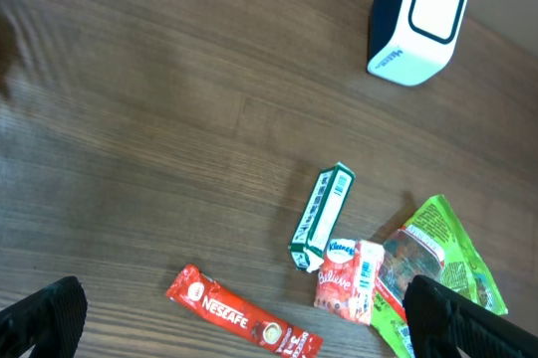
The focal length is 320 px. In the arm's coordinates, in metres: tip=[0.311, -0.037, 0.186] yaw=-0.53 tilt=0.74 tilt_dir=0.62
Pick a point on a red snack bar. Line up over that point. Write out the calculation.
Red snack bar: pixel (198, 292)
Spot straight below the gripper: (162, 262)
Offset right in the image: about 0.031 m
Offset up in the image: about -0.025 m
Image right, in the arm's axes = (cos(yaw), sin(yaw)) = (cos(-0.53), sin(-0.53)) = (0.863, -0.506)
Image up, in the arm's axes = (-sin(yaw), cos(yaw)) = (0.506, 0.863)
Move = offset right * image right + offset up * image up = 0.031 * (0.863, -0.506) + (-0.025) * (0.506, 0.863) = (0.014, -0.037) m
New position = tip + move = (0.311, -0.037) + (0.014, -0.037) = (0.325, -0.074) m
Distance to move = sqrt(0.014^2 + (-0.037)^2) = 0.040 m
Lined up to begin with (within 0.02 m)? 0.040 >= 0.02, so no
